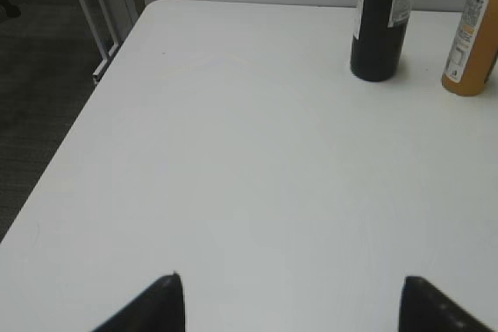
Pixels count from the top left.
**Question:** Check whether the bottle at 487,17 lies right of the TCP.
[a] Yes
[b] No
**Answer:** a

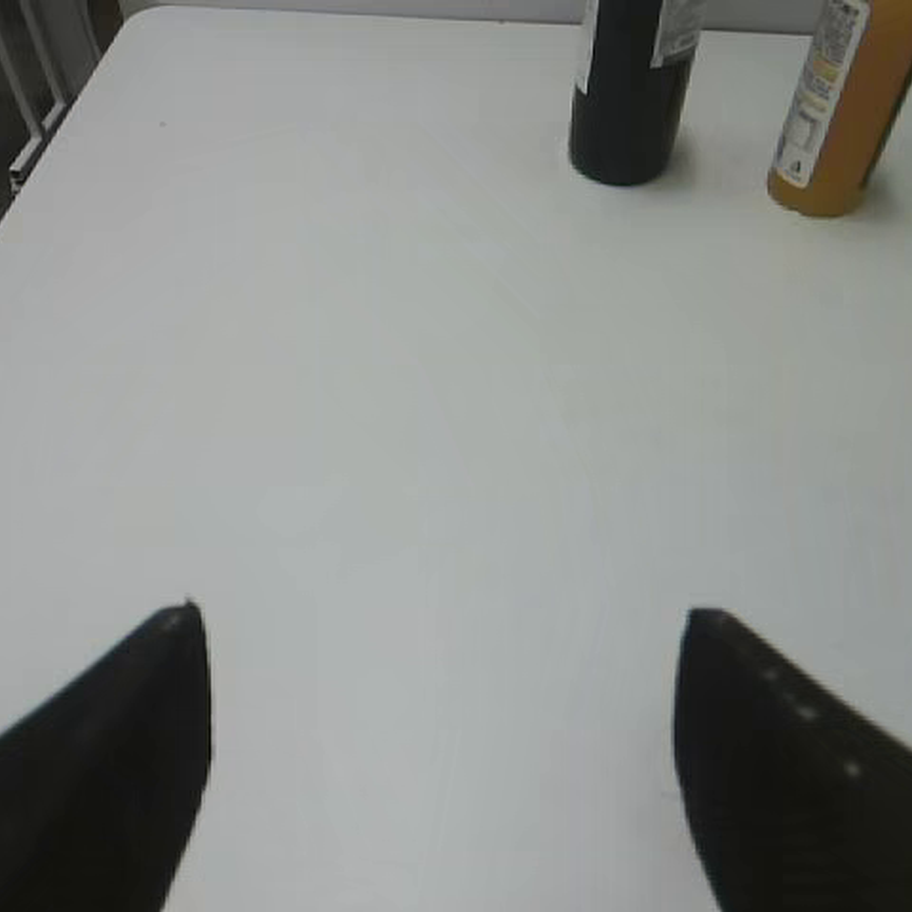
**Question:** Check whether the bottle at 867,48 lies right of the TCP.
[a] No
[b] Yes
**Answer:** b

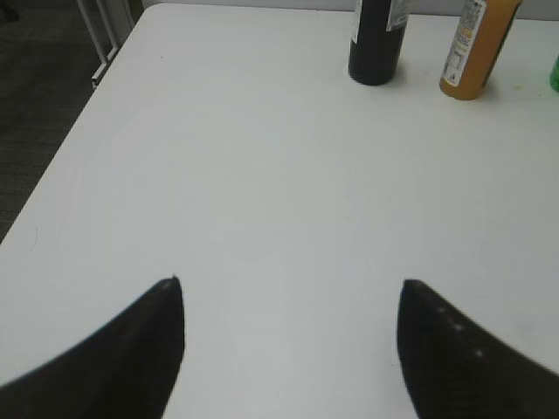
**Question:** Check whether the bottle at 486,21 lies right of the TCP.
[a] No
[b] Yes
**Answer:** b

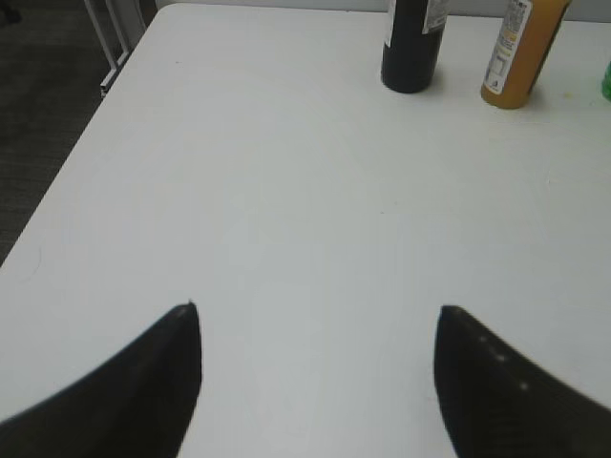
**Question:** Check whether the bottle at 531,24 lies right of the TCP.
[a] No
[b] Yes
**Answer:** b

